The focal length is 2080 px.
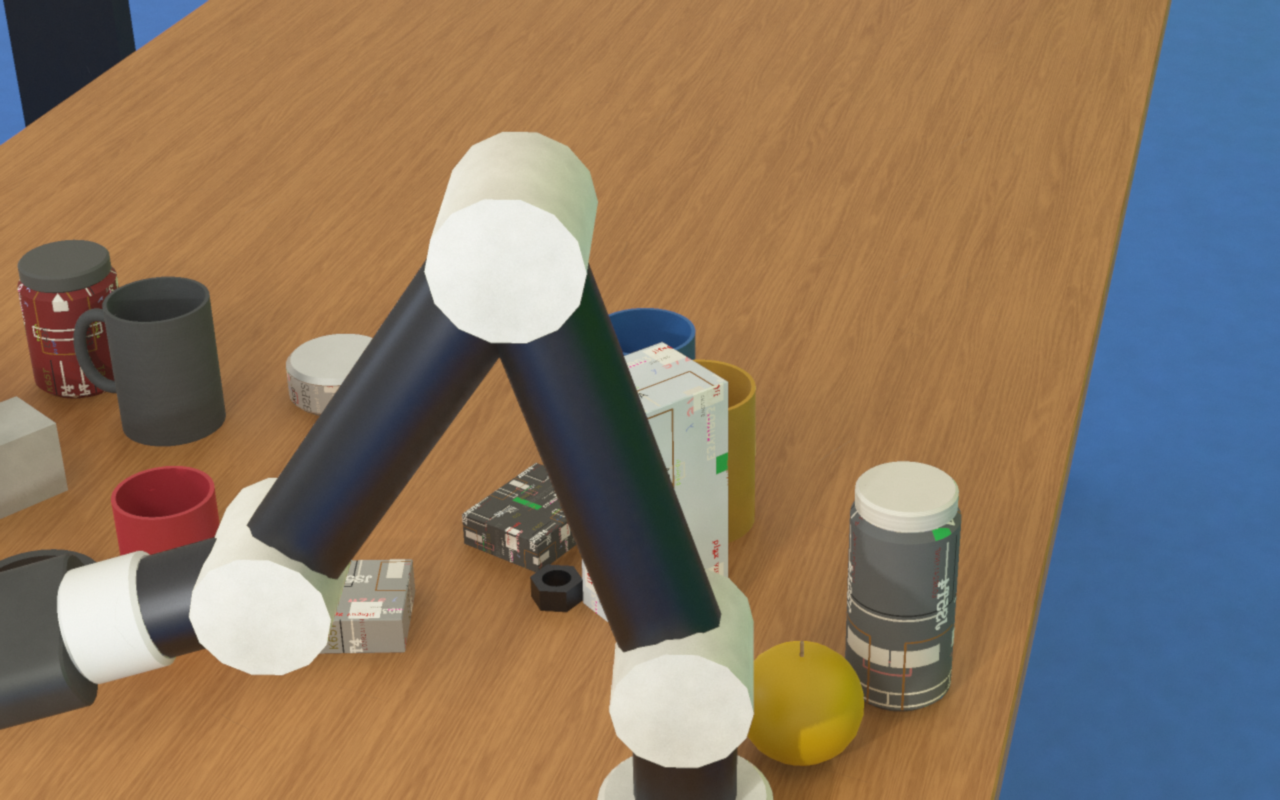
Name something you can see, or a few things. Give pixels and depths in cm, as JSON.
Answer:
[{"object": "nut", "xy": [556, 588], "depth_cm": 142.0}, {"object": "box", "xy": [520, 522], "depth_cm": 147.5}]

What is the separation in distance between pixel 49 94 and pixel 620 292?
2.056 m

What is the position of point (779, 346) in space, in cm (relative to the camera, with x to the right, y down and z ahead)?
(11.8, -4.5, 175.6)

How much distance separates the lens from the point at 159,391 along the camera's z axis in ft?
5.273

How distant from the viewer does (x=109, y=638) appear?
1.148m

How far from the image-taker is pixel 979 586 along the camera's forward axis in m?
1.441

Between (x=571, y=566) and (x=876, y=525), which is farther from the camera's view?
(x=571, y=566)

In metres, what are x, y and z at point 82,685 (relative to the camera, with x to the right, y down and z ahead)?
(-0.311, 0.159, 1.161)

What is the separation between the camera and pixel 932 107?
87.47 inches

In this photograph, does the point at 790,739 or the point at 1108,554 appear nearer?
the point at 790,739

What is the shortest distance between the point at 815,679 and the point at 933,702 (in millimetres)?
114

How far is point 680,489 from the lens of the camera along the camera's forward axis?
1.344 m

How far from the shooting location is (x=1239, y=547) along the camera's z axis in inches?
117.62

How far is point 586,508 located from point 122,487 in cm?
45.2

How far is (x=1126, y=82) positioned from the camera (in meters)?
2.274

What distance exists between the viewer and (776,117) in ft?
7.238

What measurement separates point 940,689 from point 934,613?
64mm

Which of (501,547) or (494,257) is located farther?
(501,547)
